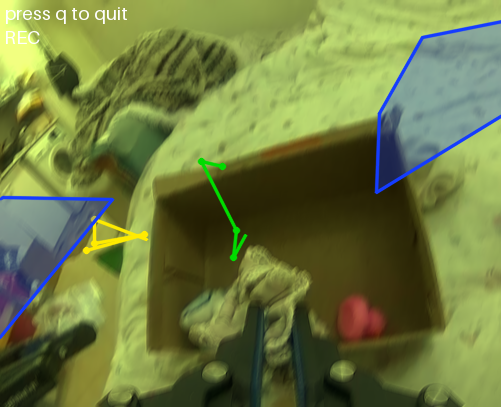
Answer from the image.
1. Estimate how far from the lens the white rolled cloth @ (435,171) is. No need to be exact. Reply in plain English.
31 centimeters or so.
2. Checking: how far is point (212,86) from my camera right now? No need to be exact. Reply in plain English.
Point (212,86) sits about 102 centimeters away.
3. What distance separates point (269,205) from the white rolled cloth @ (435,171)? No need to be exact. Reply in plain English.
Estimated: 21 centimeters.
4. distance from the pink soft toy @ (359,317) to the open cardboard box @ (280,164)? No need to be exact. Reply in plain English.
About 17 centimeters.
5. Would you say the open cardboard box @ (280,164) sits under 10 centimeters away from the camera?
No.
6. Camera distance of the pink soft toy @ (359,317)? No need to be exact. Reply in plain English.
Somewhere near 25 centimeters.
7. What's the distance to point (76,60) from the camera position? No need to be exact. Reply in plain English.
That's 277 centimeters.
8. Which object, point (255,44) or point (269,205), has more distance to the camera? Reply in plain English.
Point (255,44).
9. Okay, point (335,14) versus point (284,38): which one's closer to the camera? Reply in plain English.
The nearer one is point (335,14).
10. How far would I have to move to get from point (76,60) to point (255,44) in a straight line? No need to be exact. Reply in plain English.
I get 258 centimeters.
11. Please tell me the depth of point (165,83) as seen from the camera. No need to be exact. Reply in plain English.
I'd say 82 centimeters.
